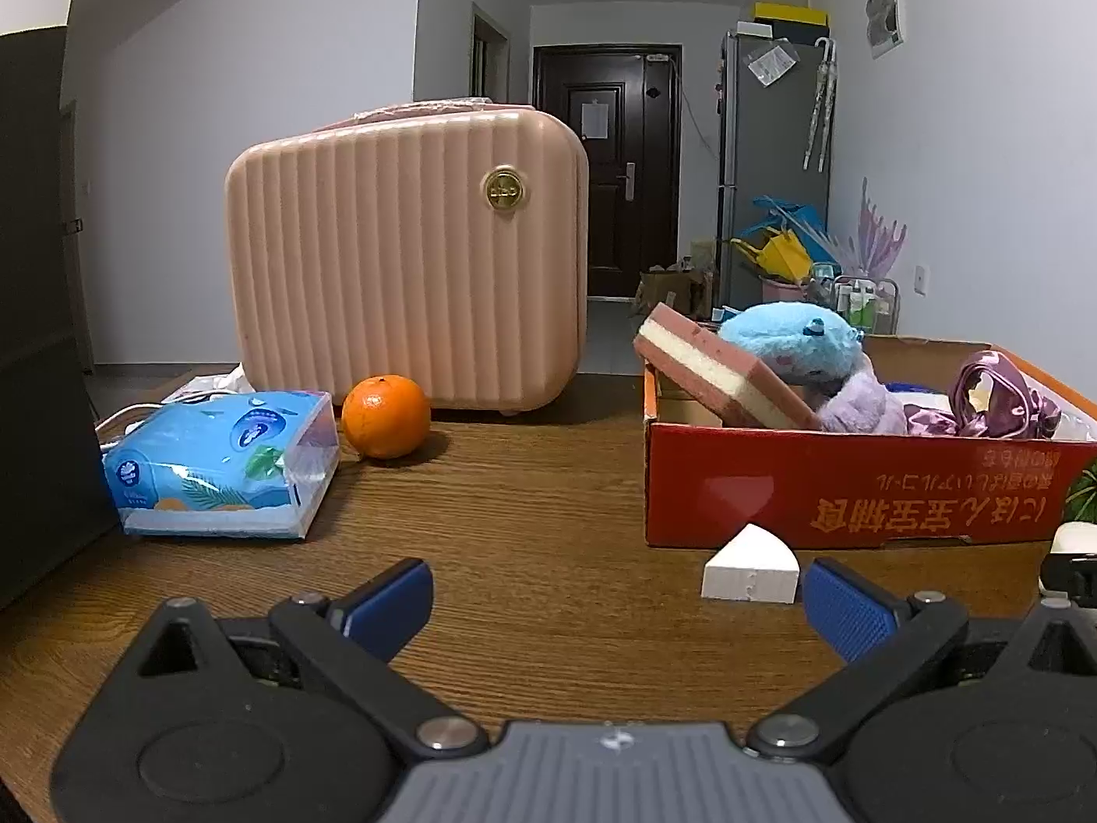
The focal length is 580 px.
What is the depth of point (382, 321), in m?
0.42
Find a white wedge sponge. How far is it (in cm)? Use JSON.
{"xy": [755, 568], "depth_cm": 25.5}
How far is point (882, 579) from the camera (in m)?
0.27
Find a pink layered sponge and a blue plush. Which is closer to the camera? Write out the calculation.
Pink layered sponge: at (716, 372), depth ≈ 28.3 cm
Blue plush: at (807, 344), depth ≈ 31.1 cm
Comparison: 28.3 < 31.1
Answer: pink layered sponge
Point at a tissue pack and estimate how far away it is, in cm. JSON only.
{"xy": [231, 463], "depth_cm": 27.0}
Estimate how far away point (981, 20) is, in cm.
106.8
